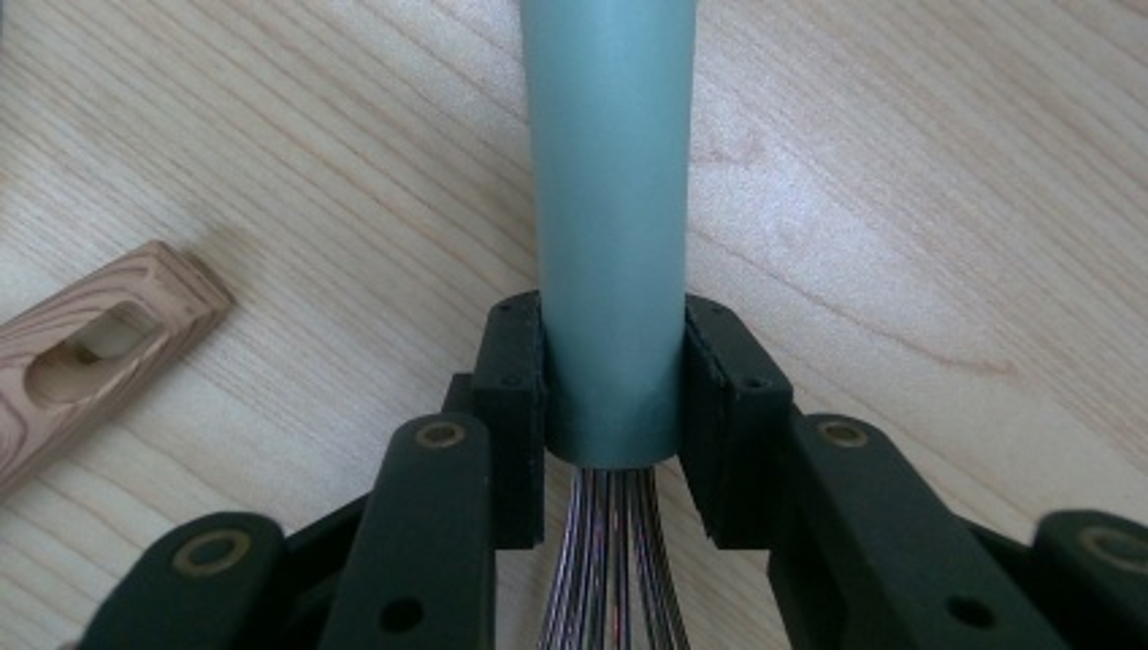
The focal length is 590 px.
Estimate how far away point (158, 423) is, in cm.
11.2
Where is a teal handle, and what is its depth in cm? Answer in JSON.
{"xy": [607, 47], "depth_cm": 6.8}
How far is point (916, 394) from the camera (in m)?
0.112
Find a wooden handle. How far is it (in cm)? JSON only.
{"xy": [60, 337], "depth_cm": 9.1}
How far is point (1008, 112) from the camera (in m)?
0.099
